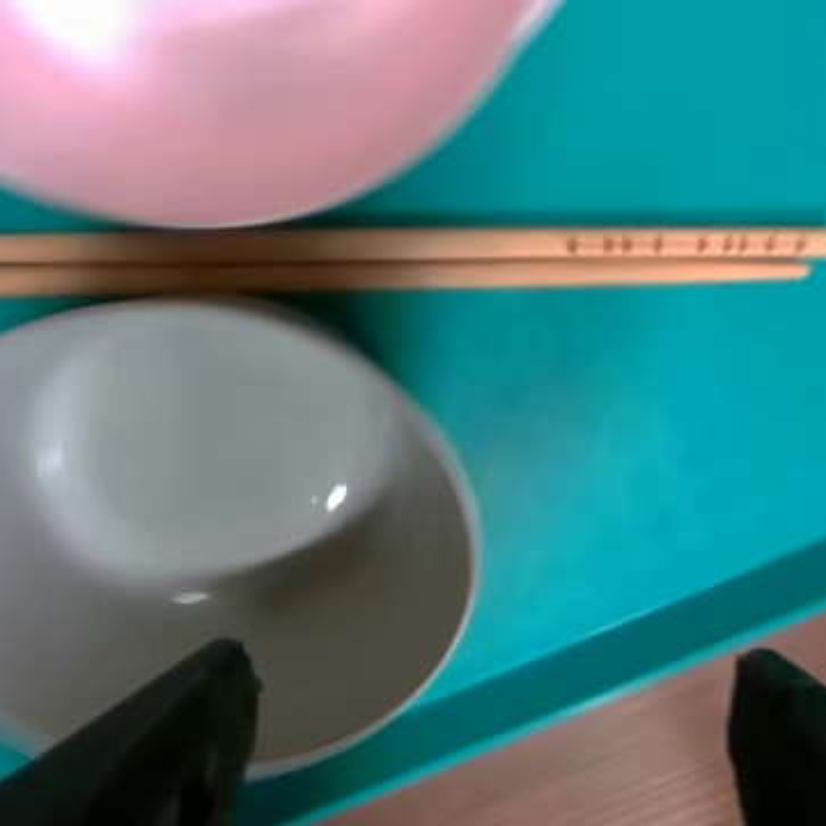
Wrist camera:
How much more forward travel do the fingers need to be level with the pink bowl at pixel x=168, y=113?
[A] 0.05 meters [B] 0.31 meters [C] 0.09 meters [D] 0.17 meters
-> C
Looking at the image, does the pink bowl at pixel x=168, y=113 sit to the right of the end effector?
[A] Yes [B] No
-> B
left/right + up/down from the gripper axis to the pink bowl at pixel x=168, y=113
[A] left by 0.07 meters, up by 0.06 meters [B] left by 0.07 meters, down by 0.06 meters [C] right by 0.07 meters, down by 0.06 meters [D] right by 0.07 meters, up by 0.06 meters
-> A
